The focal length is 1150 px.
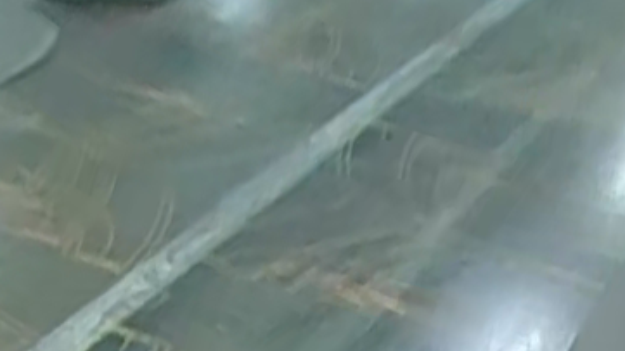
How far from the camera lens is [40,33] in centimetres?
139.1

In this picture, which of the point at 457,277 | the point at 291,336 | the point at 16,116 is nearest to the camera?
the point at 291,336

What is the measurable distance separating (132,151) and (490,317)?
1.292ft

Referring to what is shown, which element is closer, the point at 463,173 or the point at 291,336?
the point at 291,336

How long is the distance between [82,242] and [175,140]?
0.500 ft

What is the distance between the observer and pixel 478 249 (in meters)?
1.127

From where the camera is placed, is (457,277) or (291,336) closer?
(291,336)

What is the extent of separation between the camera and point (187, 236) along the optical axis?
1.070 metres

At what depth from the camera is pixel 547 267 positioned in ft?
3.650

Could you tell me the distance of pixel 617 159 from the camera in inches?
52.67

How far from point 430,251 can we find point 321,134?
20.3 centimetres

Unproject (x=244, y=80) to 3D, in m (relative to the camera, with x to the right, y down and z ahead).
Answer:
(-0.071, -0.100, 1.214)

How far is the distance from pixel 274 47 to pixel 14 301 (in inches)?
18.74

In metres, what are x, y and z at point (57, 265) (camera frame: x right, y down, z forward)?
(-0.232, 0.082, 1.039)

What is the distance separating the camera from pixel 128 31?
144.8 cm

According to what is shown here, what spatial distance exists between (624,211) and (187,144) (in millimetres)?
446

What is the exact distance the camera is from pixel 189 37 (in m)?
1.421

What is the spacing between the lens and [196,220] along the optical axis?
3.695 feet

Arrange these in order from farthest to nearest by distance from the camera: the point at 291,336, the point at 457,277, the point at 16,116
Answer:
the point at 16,116 → the point at 457,277 → the point at 291,336

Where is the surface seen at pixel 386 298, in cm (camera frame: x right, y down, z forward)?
(6.7, 11.1, 103.8)

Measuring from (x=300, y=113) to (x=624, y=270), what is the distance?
0.370 m

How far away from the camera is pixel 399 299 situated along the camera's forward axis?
1.039 meters

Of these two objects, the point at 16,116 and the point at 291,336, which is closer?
the point at 291,336
